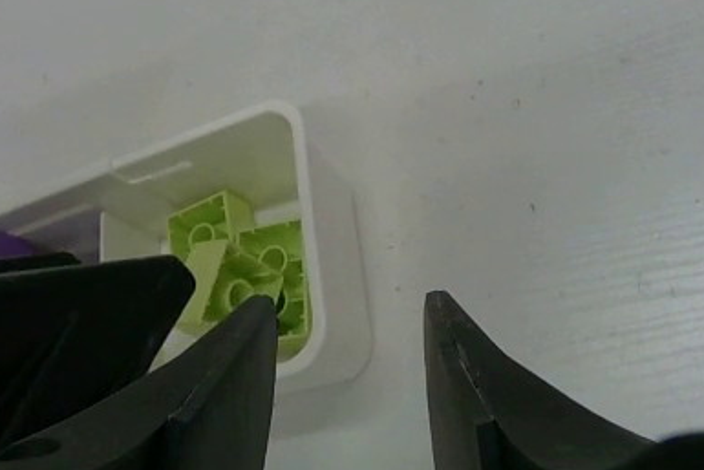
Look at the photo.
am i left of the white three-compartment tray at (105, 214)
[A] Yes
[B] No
[B] No

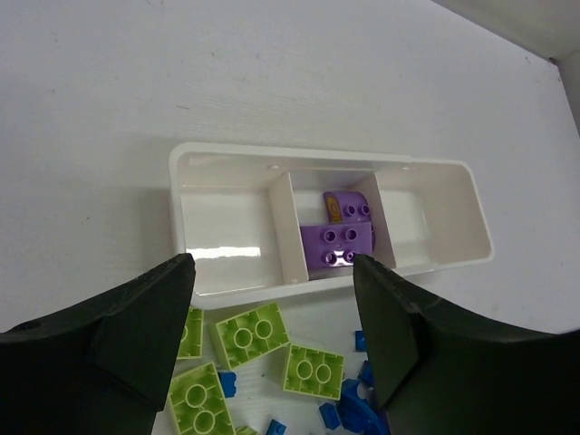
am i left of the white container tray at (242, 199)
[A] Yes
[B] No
[B] No

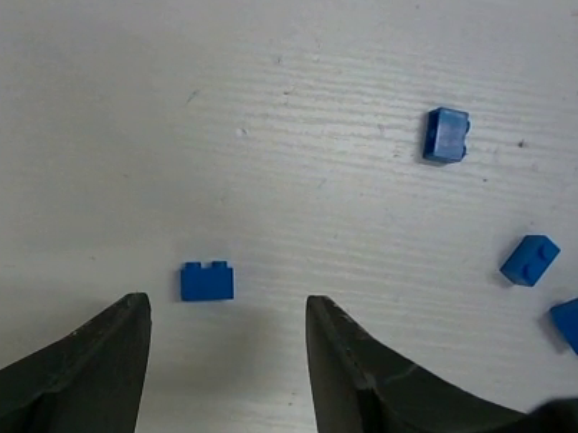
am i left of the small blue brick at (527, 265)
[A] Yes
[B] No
[A] Yes

